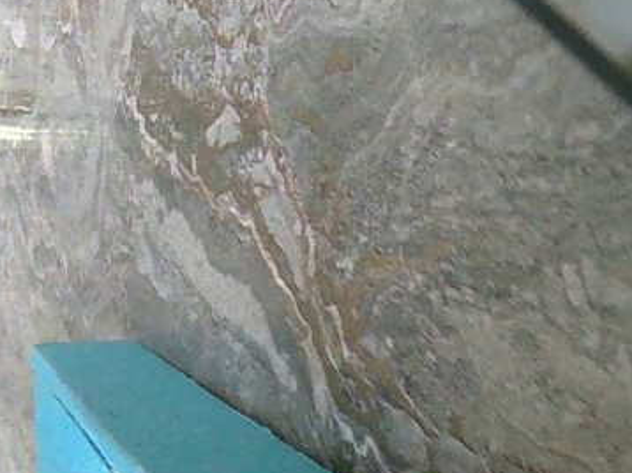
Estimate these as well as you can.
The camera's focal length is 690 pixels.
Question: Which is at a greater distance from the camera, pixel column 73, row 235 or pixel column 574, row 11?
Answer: pixel column 73, row 235

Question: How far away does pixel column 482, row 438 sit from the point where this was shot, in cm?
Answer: 9.0

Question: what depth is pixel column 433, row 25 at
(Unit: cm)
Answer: 9.6

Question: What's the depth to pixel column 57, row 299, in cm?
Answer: 28.3

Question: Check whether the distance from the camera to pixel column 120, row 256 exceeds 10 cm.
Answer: yes

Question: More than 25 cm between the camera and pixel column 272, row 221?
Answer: no

